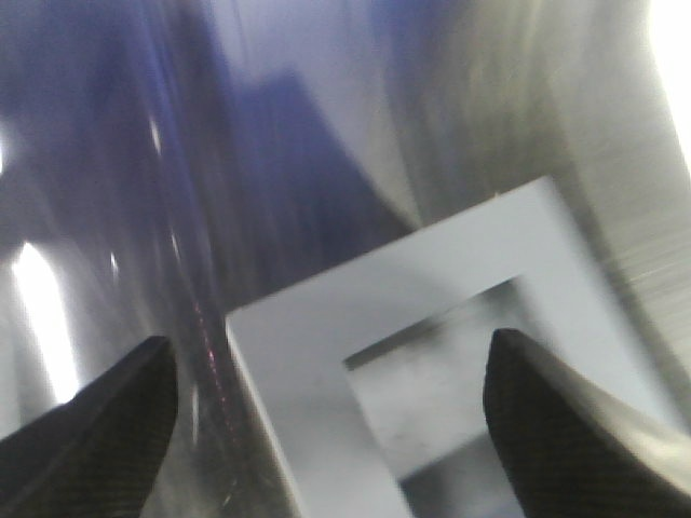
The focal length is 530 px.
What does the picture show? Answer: A blurry close-up of a pale, square-cornered object with a grey middle against a shiny blue and grey surface, with two dark gripper tips at the bottom.
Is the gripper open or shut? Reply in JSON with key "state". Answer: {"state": "open"}
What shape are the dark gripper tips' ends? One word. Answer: Rounded
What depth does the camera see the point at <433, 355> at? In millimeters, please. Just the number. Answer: 147
